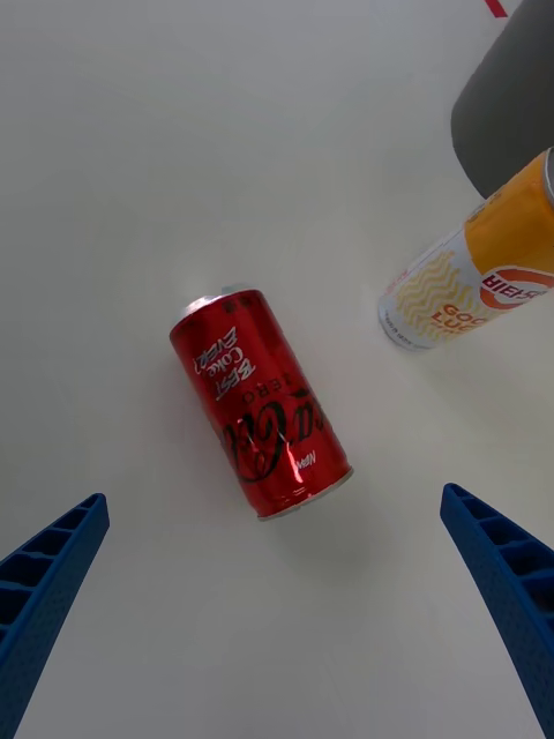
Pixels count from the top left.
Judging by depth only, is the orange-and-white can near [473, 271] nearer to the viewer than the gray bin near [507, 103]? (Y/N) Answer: Y
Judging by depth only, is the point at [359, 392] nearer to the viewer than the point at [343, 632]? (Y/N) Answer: N
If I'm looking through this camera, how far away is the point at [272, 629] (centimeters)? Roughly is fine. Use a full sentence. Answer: From the lens, the point at [272, 629] is about 23 cm away.
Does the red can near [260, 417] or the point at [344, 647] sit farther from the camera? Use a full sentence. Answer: For the red can near [260, 417] versus the point at [344, 647], the deeper object is the point at [344, 647].
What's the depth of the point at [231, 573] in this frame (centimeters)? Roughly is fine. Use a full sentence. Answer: The estimated depth of the point at [231, 573] from the camera is 23 cm.
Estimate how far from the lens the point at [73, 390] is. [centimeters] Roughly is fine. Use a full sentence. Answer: Measured from the camera, the point at [73, 390] is 23 cm away.
